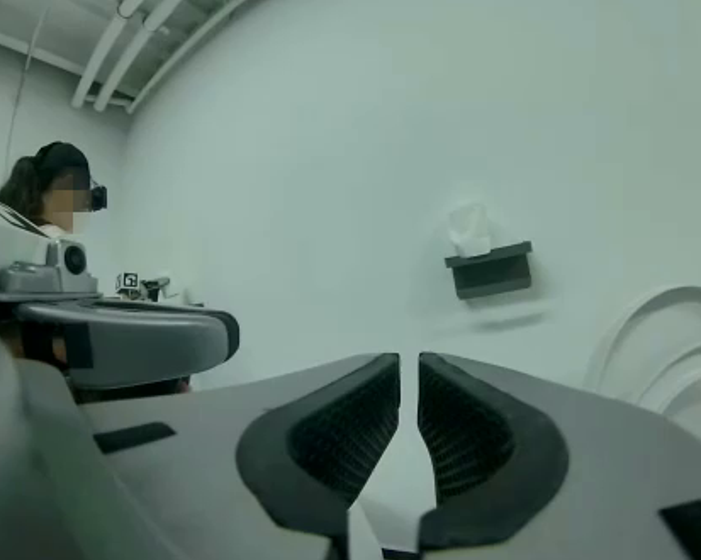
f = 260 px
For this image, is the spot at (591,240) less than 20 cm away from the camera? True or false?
False.
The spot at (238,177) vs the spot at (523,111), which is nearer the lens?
The spot at (523,111).
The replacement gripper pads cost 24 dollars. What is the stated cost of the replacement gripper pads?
24 dollars
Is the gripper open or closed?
Nearly closed
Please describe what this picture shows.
A robotic gripper with dark, textured fingertips faces a pale surface bearing a dark box with white tissue-like material on top, while a person wearing dark headgear is visible at the left.
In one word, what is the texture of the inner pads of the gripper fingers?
Ridged
